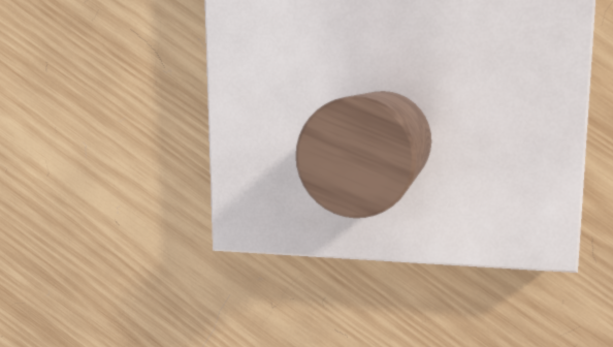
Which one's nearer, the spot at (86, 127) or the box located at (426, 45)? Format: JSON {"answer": "box located at (426, 45)"}
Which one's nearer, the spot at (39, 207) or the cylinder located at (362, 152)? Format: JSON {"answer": "cylinder located at (362, 152)"}
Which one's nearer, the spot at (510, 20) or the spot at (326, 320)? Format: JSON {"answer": "spot at (510, 20)"}
